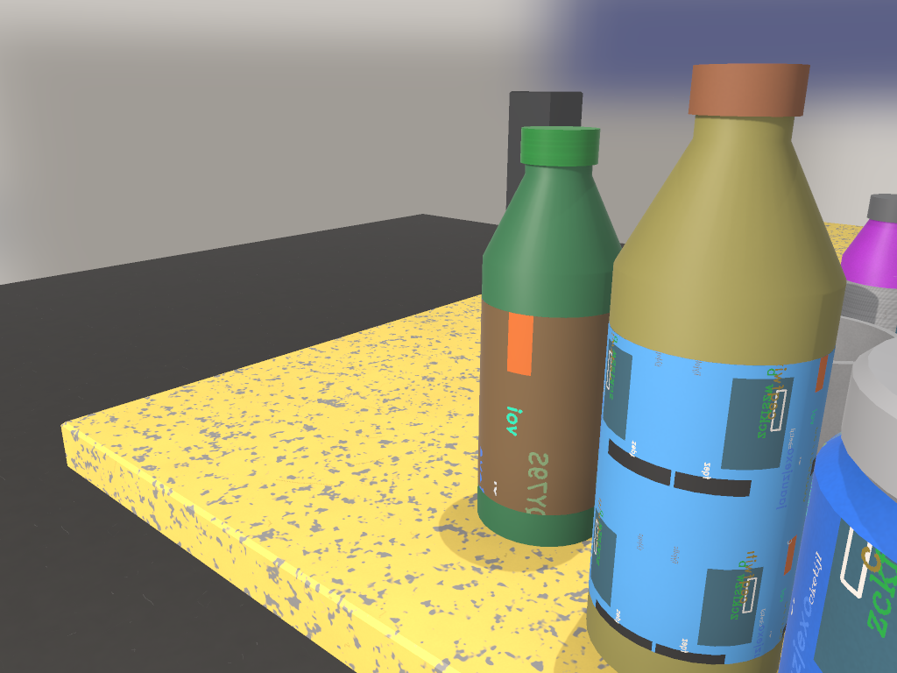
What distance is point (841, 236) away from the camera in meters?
0.99

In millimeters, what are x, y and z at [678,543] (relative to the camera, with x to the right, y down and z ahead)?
(67, 60, 220)

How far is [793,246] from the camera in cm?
19.6

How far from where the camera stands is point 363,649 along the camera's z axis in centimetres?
27.7

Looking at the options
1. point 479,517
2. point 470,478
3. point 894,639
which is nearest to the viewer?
point 894,639

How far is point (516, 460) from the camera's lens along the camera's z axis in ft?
1.00

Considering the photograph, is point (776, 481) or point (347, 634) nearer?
point (776, 481)

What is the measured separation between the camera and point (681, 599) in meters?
0.23

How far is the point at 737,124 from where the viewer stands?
200 millimetres

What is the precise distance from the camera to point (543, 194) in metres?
0.28

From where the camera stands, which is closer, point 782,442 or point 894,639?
point 894,639

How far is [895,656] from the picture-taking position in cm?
10.6

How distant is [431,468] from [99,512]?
181.9 cm

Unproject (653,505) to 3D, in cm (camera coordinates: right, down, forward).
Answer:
(6.0, 4.9, 22.1)

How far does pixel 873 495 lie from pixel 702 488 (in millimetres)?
100

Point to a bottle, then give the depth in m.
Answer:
(714, 391), 0.203 m

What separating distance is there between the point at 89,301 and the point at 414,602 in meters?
3.98

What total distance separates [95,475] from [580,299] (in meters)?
0.29
